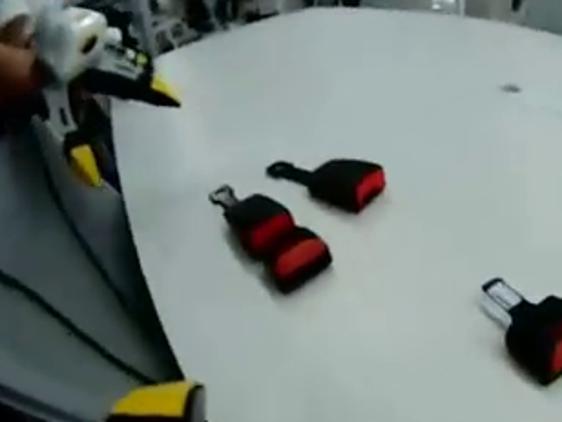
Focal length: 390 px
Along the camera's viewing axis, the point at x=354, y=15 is 1.525 m out.
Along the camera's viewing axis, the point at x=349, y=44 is 1.024 m out.
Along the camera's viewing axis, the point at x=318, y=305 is 0.295 m out.
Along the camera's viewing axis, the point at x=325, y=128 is 0.558 m out.
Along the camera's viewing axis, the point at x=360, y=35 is 1.122 m out.
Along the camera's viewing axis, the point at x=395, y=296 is 0.280 m out.
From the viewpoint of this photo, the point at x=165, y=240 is 0.428 m away.
